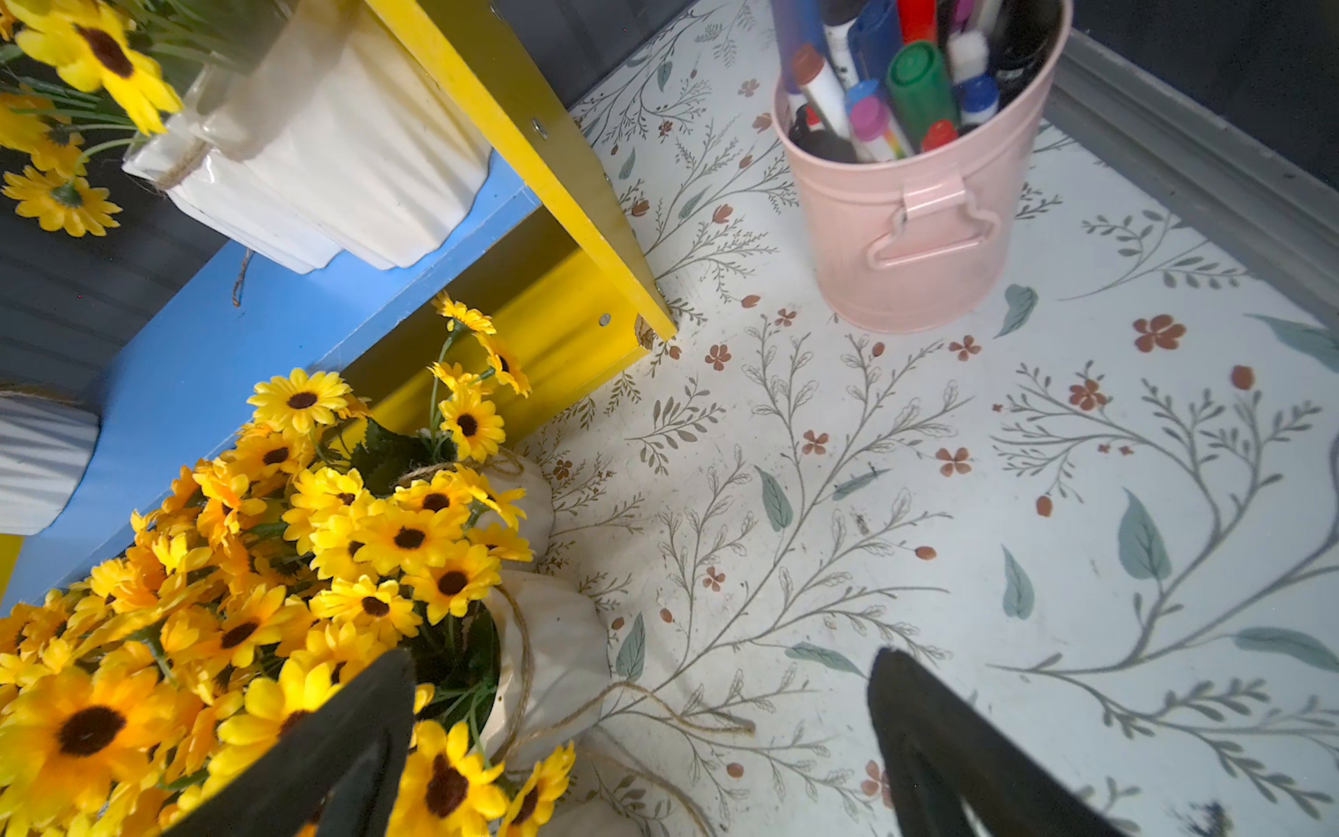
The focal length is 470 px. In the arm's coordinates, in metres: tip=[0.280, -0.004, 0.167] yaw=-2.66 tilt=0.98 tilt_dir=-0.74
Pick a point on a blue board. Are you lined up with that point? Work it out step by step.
Blue board: at (169, 396)
Going straight down, the gripper lands at: (802, 661)
Offset right in the picture ≈ -0.375 m
Offset up in the picture ≈ 0.146 m
Picture right, in the arm's axes = (cos(yaw), sin(yaw)) = (cos(-2.66), sin(-2.66)) = (-0.886, -0.463)
Picture up, in the arm's axes = (-sin(yaw), cos(yaw)) = (0.463, -0.886)
Move = offset right · picture right + offset up · picture up = -0.375 · (-0.886, -0.463) + 0.146 · (0.463, -0.886) = (0.400, 0.044) m
Goal = tip + move = (0.280, -0.004) + (0.400, 0.044) = (0.680, 0.040) m
Distance to move = √(0.400² + 0.044²) = 0.402 m
Lined up (within 0.02 m)? 0.402 ≥ 0.02, so no
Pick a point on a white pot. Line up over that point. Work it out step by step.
White pot: at (569, 664)
Going straight down, the gripper lands at: (802, 661)
Offset right in the picture ≈ -0.106 m
Offset up in the picture ≈ -0.002 m
Picture right, in the arm's axes = (cos(yaw), sin(yaw)) = (cos(-2.66), sin(-2.66)) = (-0.886, -0.463)
Picture up, in the arm's axes = (-sin(yaw), cos(yaw)) = (0.463, -0.886)
Move = offset right · picture right + offset up · picture up = -0.106 · (-0.886, -0.463) + (-0.002) · (0.463, -0.886) = (0.093, 0.051) m
Goal = tip + move = (0.280, -0.004) + (0.093, 0.051) = (0.373, 0.047) m
Distance to move = √(0.093² + 0.051²) = 0.106 m
Lined up before moving (within 0.02 m)? 0.106 ≥ 0.02, so no
